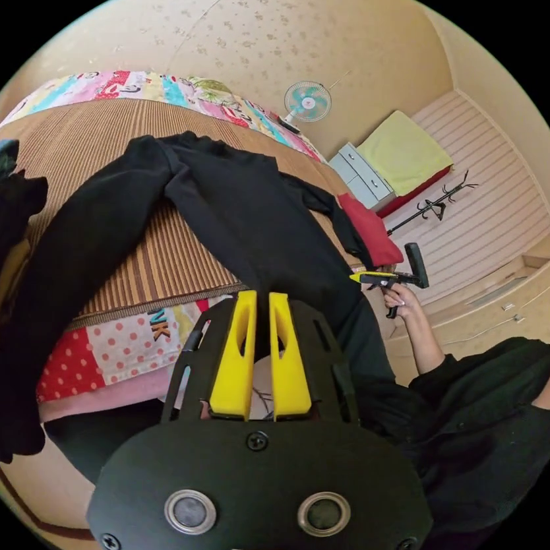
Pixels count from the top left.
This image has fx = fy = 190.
(1) What is the Euclidean distance between point (384,418) and point (317,163)?
[A] 0.4 meters
[B] 0.8 meters
[C] 1.6 meters
Solution: C
(2) what is distance of point (370,154) to the camera
[A] 1.1 meters
[B] 2.2 meters
[C] 1.5 meters
Solution: B
(3) farther from camera: point (384,418) than point (305,152)?
[A] Yes
[B] No
Solution: B
(4) Depth to point (166,257), please.
[A] 0.8 meters
[B] 0.5 meters
[C] 1.3 meters
[D] 0.3 meters
Solution: D
(5) Tell me the distance from the viewpoint to point (384,201).
[A] 2.3 meters
[B] 5.2 meters
[C] 3.4 meters
Solution: A
(6) Figure out whether point (317,163) or point (363,307) is nearer the camera.
[A] point (317,163)
[B] point (363,307)
Solution: B
